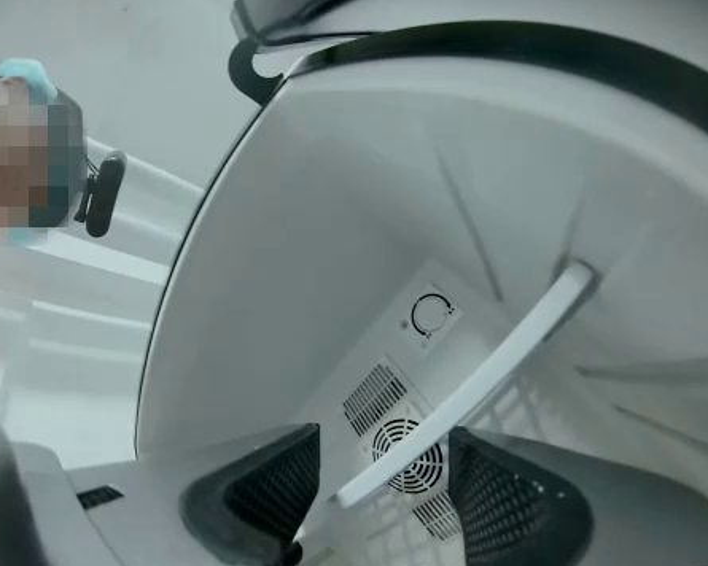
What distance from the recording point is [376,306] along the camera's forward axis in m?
0.267

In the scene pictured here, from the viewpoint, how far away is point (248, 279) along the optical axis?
0.169 metres

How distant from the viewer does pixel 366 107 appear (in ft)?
0.234

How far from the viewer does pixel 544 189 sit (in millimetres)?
41

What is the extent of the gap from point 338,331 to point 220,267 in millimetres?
141

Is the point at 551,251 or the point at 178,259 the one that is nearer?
the point at 551,251

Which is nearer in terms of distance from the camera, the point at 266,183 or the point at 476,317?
the point at 266,183

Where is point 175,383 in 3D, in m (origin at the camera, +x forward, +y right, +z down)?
(0.178, -0.160, 0.083)

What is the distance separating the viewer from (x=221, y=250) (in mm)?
148

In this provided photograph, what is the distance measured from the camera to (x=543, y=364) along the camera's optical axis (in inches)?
6.29

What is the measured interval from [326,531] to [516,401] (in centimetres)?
31.4

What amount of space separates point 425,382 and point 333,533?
10.20 inches

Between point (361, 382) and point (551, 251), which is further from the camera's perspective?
point (361, 382)

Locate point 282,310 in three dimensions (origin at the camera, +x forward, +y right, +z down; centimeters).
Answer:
(20.1, -6.1, 2.3)

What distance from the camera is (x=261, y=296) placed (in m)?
0.182

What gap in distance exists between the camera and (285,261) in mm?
177

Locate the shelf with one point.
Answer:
(509,339)

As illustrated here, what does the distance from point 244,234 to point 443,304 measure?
190mm
